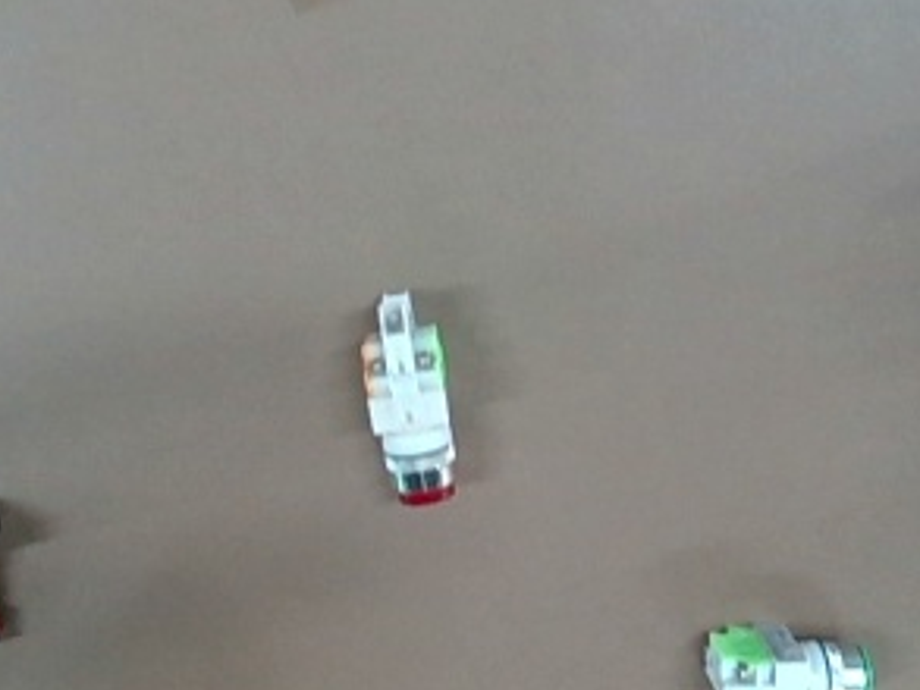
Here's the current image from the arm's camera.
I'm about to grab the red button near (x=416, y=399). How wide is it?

About 3.3 cm, judging by the image.

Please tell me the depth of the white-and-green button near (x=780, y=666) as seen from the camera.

I'd estimate 49.0 cm.

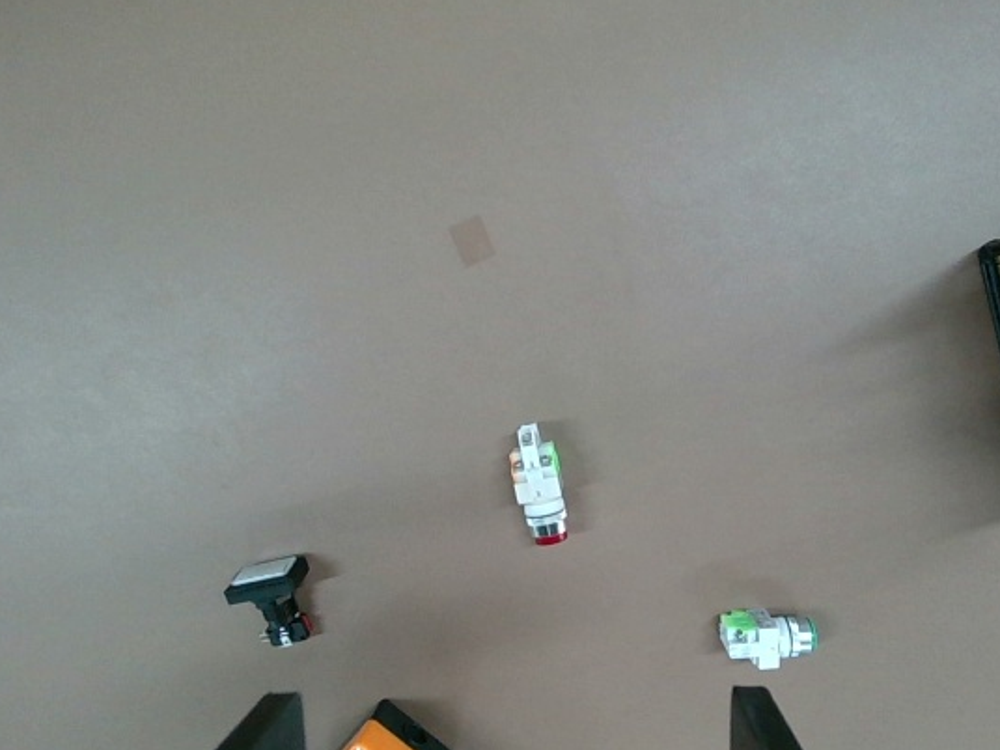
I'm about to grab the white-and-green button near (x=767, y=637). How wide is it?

About 4.2 cm, judging by the image.

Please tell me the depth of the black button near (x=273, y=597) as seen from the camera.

I'd estimate 50.6 cm.

